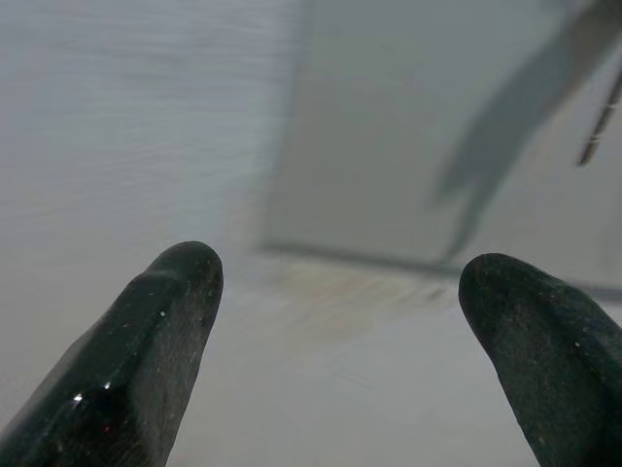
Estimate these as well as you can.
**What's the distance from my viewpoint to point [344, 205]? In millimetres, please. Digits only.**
195

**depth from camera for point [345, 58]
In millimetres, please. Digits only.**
165

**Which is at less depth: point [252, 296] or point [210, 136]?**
point [210, 136]

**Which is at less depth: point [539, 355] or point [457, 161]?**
point [539, 355]

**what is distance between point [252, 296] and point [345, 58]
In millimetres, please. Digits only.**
126

